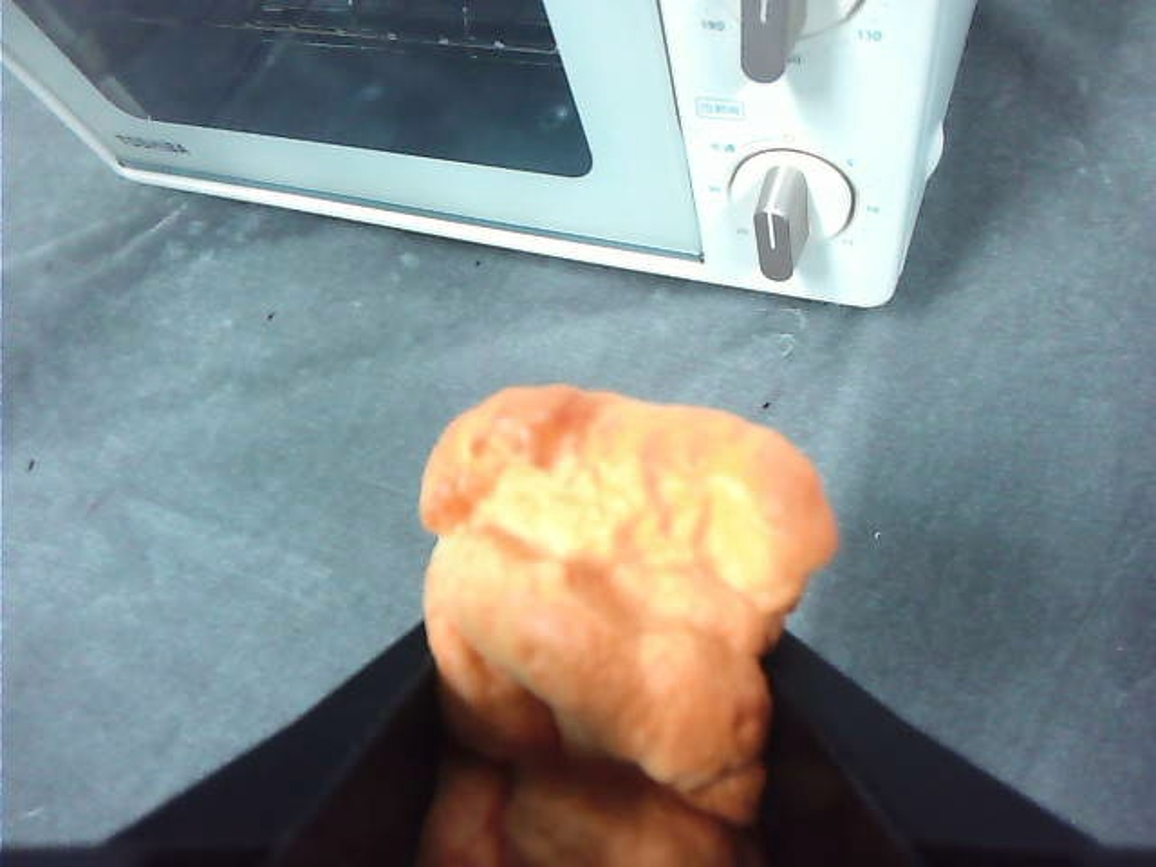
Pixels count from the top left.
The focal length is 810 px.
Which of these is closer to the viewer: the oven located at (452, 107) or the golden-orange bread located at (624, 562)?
the golden-orange bread

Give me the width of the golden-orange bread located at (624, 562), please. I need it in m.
0.040 m

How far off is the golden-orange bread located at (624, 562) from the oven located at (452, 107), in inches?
13.7 in

